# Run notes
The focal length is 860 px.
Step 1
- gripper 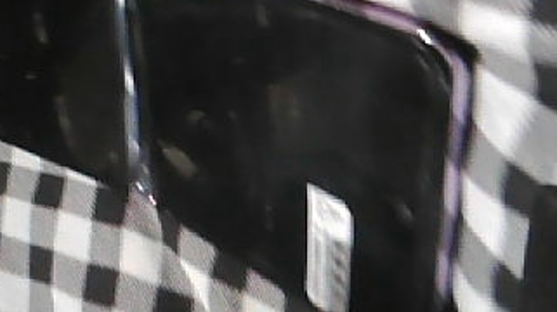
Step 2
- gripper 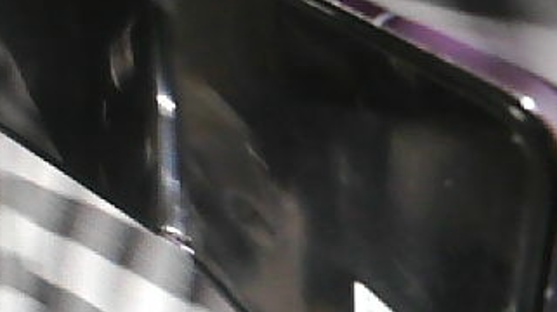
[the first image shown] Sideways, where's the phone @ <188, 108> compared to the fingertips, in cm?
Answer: left: 1.1
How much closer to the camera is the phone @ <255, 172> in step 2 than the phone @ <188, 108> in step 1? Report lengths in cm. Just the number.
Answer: 6.3
